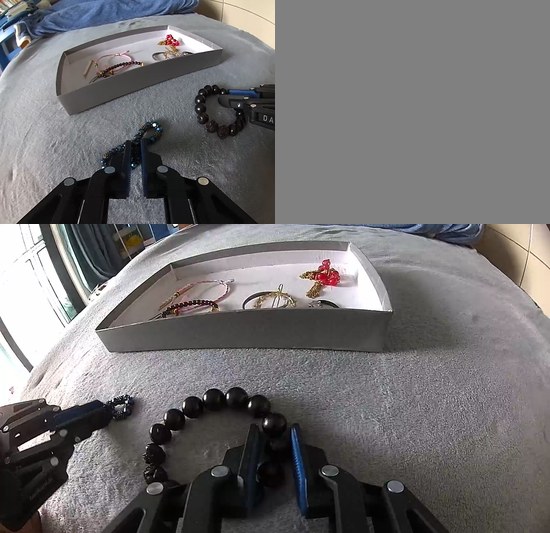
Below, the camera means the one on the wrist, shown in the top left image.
**Question:** I want the one farther from the camera, the spot at (27, 157) or the spot at (237, 182).
**Answer:** the spot at (27, 157)

**Question:** I want the one farther from the camera, the spot at (77, 114) or the spot at (225, 177).
**Answer:** the spot at (77, 114)

**Question:** I want the one farther from the camera, the blanket @ (29, 141) or the spot at (160, 185).
**Answer:** the blanket @ (29, 141)

**Question:** I want the one farther from the camera, the spot at (91, 171) or the spot at (36, 71).
**Answer:** the spot at (36, 71)

**Question:** What is the direct line distance between the blanket @ (29, 141) and the spot at (36, 71), in millimetres?
**Answer:** 264 millimeters

